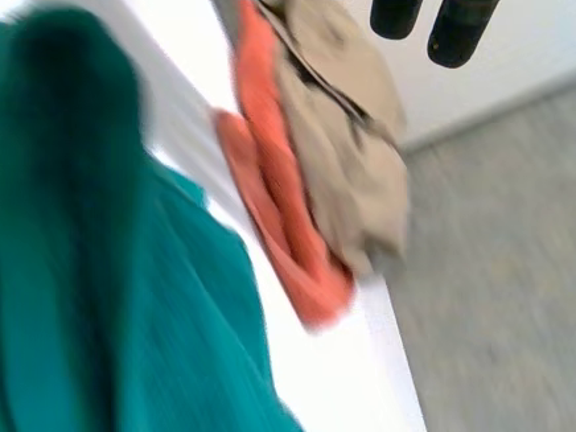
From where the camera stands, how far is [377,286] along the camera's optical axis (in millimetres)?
719

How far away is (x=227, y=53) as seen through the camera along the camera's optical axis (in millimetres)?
472

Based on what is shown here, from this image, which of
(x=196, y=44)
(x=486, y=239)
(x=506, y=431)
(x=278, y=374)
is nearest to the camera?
(x=278, y=374)

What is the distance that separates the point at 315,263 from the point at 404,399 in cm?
28.6

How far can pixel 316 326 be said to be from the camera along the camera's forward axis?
40.4 cm

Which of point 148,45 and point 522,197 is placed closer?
point 148,45

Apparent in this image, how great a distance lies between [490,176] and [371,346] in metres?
0.38

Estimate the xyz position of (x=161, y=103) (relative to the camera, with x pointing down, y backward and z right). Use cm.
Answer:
(-6.9, -31.2, -7.8)

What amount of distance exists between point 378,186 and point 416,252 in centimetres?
36.5

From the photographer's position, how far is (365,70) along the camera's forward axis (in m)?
0.55

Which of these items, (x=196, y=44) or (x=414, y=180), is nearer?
(x=196, y=44)

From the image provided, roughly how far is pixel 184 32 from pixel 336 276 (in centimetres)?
24.0

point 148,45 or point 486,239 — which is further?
point 486,239

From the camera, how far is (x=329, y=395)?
37.9cm

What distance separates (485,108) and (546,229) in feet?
0.70

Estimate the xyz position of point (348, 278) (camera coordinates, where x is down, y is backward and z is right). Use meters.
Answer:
(0.056, -0.492, 0.054)

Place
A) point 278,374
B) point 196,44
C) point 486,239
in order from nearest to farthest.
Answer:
1. point 278,374
2. point 196,44
3. point 486,239

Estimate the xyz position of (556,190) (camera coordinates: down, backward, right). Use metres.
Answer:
(-0.035, -0.743, 0.362)

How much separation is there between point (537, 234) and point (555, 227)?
2.3cm

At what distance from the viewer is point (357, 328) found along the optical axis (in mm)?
519

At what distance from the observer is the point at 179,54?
36.8 centimetres

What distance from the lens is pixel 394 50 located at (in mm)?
731

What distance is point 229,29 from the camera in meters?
0.51
